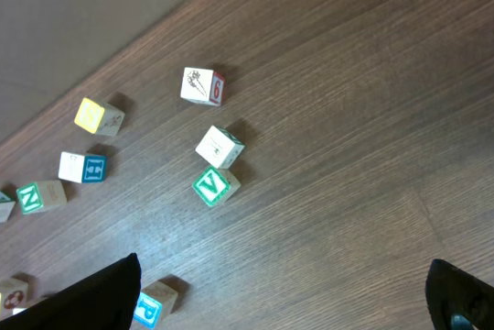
Lateral shift needed to align the end effector with the green-lettered cube at column 216, row 184? (in centimetres) -> left 6.4
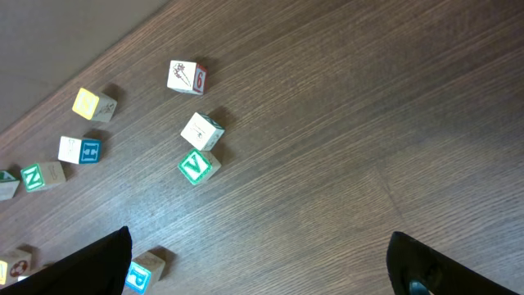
Lateral shift needed to align the end effector with the green-lettered cube at column 199, row 165? (in centimetres) -> left 6.4
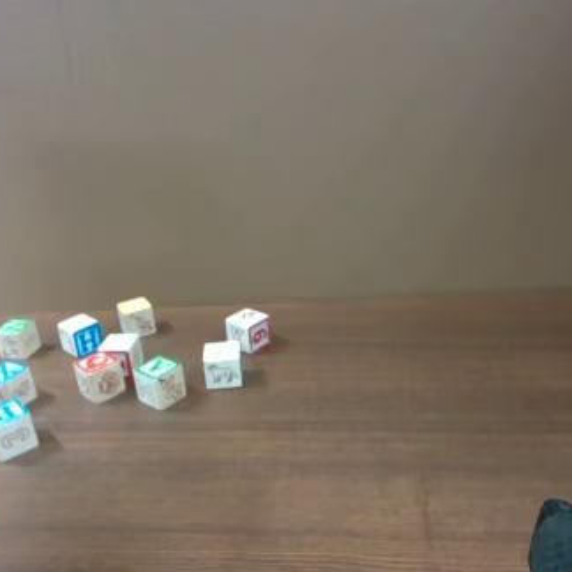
Lateral shift needed to align the end effector with the white cube at column 7, row 422? (in centimetres) -> left 18.0
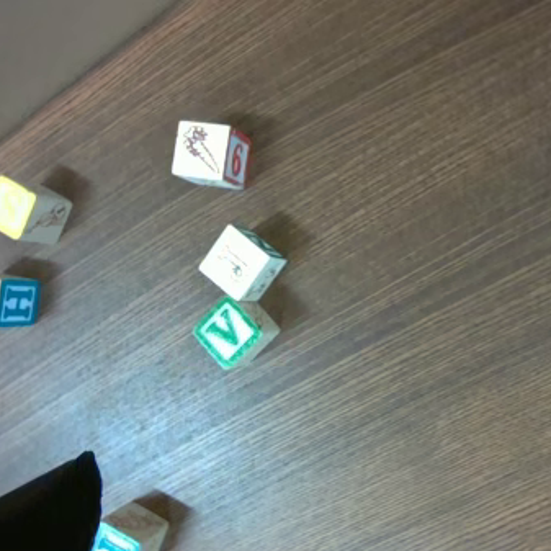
Lateral shift needed to align the end effector with the green-lettered cube at column 236, row 329? (in centimetres) -> left 6.4
